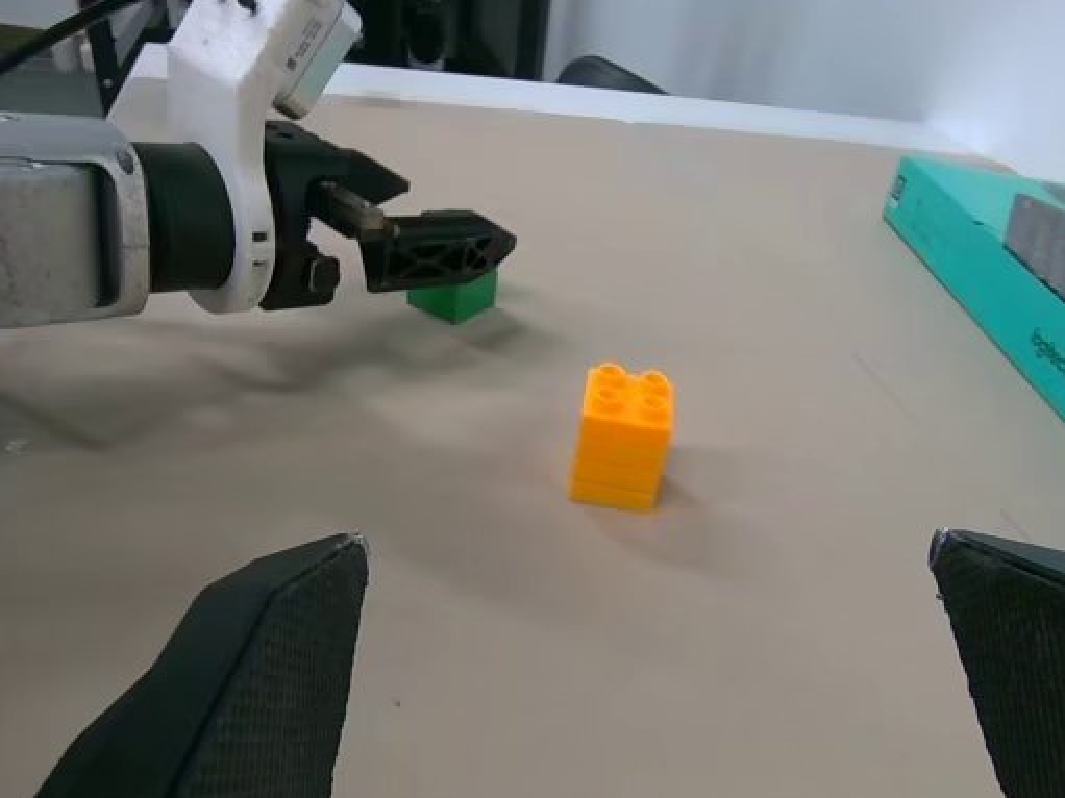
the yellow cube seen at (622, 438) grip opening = 3.1 centimetres.
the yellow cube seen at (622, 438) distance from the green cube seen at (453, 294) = 13.3 centimetres.
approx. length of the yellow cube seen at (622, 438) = 4.8 centimetres.
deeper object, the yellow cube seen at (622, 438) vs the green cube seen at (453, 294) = The green cube.
